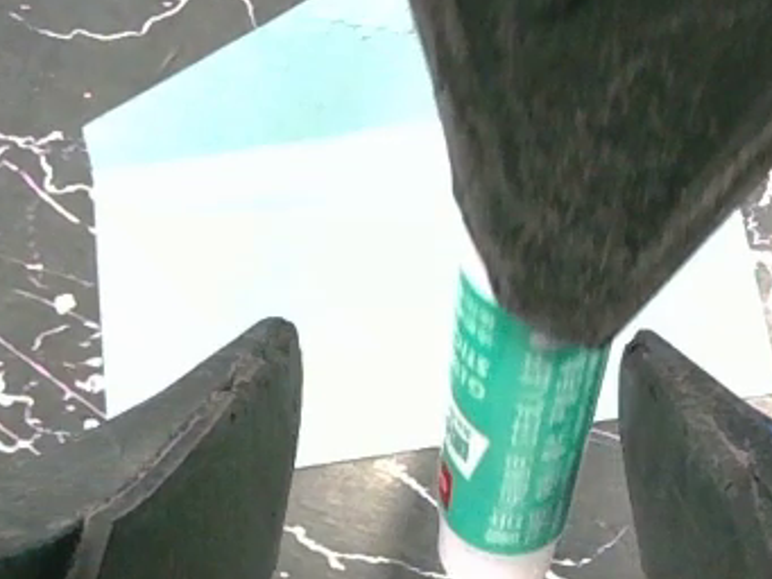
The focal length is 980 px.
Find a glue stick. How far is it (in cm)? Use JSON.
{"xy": [526, 381], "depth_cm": 10.3}
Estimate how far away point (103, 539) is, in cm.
7.2
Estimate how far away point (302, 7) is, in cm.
34.7
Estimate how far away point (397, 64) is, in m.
0.345
